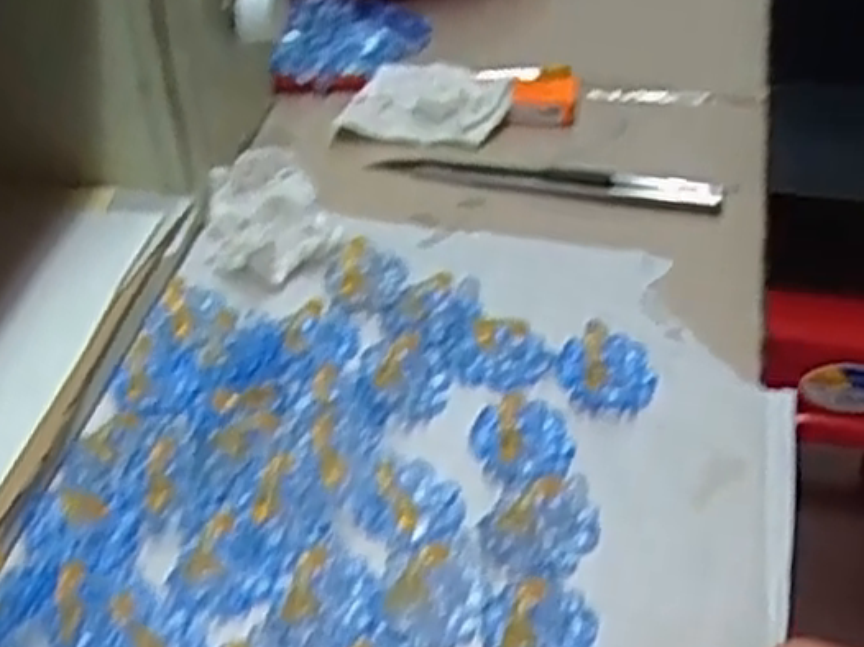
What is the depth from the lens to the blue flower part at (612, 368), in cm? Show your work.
Edge pixels: (555, 374), (656, 374)
Actual size across the line of sight ≈ 3.4 cm
Size in pixels = 656 - 555 = 101 px
Focal length ≈ 1110 px
Distance = focal length * actual size / size in pixels = 1110 * 3.4 / 101 = 37.4 cm
